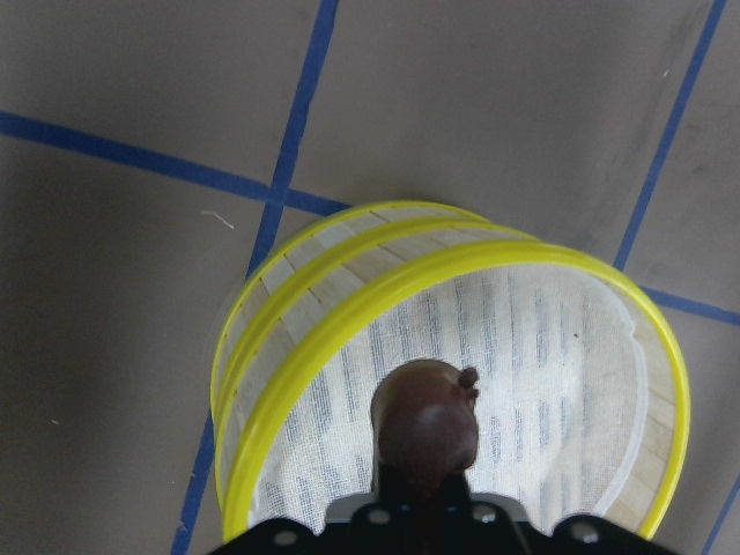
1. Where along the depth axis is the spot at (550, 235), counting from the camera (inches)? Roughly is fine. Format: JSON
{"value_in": 14}
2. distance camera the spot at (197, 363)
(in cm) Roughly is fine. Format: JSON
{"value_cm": 31}
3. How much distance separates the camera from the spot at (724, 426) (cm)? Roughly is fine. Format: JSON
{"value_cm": 47}
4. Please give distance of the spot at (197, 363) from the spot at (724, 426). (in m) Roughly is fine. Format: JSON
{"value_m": 0.45}
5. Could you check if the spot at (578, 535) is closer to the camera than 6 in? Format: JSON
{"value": true}
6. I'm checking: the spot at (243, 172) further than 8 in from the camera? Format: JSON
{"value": true}
